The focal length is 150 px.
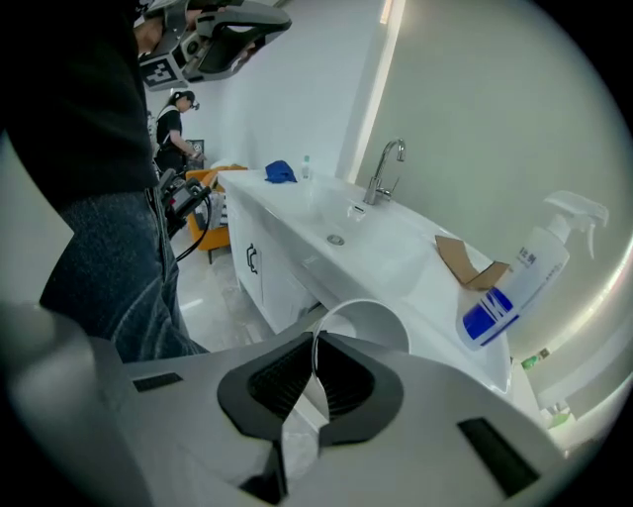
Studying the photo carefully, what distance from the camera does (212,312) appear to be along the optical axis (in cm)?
83.8

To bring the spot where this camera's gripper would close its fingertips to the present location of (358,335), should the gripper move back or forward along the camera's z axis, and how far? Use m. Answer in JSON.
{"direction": "forward", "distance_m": 0.022}

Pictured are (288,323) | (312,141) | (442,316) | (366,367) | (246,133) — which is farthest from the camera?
(246,133)

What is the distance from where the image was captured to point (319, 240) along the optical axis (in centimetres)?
22.4

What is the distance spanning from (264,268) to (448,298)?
1.697 feet

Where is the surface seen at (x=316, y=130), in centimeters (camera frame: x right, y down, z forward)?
(0.2, -71.1, 66.6)

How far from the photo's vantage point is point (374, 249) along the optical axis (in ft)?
1.695

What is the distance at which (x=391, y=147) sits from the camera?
1.322 feet

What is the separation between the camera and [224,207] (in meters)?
0.923

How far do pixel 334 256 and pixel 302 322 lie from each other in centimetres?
21.5

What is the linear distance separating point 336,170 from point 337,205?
0.242 metres

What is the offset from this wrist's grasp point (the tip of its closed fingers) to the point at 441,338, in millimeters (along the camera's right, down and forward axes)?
(155, 41, 25)

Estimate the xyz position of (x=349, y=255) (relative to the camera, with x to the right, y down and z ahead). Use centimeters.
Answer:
(11.4, -1.0, 50.3)

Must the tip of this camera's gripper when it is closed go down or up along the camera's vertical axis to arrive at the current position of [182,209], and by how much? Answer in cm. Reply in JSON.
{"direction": "up", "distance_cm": 13.8}

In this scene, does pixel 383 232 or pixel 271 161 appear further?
pixel 271 161

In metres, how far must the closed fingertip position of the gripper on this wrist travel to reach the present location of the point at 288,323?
0.428

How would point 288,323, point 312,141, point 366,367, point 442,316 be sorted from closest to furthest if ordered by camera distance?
point 366,367
point 442,316
point 288,323
point 312,141

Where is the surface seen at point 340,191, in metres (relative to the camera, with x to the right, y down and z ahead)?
(0.108, -0.303, 0.627)

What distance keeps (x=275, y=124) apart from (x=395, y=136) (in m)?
0.884

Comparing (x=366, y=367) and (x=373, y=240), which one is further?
(x=373, y=240)

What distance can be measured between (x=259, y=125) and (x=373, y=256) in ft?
4.895

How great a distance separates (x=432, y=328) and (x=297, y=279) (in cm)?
28.2

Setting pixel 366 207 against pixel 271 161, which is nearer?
pixel 366 207

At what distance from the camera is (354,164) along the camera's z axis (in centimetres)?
73.8

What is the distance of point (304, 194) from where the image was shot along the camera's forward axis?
2.137ft

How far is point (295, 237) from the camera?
0.771ft

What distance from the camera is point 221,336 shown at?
2.447ft
